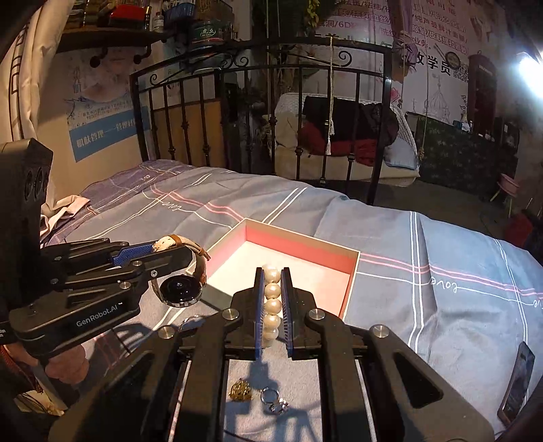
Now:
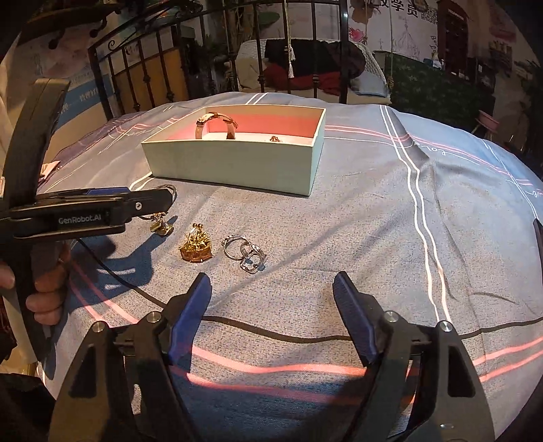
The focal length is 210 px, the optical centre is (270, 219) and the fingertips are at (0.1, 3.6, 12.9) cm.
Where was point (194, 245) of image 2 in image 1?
[240, 392]
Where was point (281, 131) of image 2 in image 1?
[316, 260]
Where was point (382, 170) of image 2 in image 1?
[393, 322]
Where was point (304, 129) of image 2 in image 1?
[340, 263]
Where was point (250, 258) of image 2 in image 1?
[277, 405]
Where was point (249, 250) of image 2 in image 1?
[278, 400]
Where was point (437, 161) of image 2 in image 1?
[443, 310]
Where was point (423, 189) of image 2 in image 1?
[420, 343]
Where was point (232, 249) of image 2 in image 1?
[266, 396]
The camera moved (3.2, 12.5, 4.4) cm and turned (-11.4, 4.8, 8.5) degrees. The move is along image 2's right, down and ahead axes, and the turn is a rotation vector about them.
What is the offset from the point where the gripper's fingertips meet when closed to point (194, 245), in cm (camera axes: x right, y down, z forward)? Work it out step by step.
In image 1: (240, 392)
Lens distortion: too large to triangulate
Estimated depth ≈ 14.2 cm
Right of the camera ≈ -5.4 cm
Down from the camera ≈ 1.8 cm
From the fingertips = (right, down, depth) − fingertips = (-5.4, 1.8, 14.2) − (0.1, 3.6, 12.9) = (-5.5, -1.8, 1.3) cm
Between the fingers? no
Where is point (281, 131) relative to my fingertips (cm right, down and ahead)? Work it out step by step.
In image 1: (316, 260)
Lens distortion: too large to triangulate
Estimated depth ≈ 29.7 cm
Right of the camera ≈ 1.6 cm
Down from the camera ≈ -13.4 cm
From the fingertips = (right, down, depth) − fingertips = (1.6, -13.4, 29.7) − (0.1, 3.6, 12.9) = (1.5, -17.0, 16.8) cm
Between the fingers? no
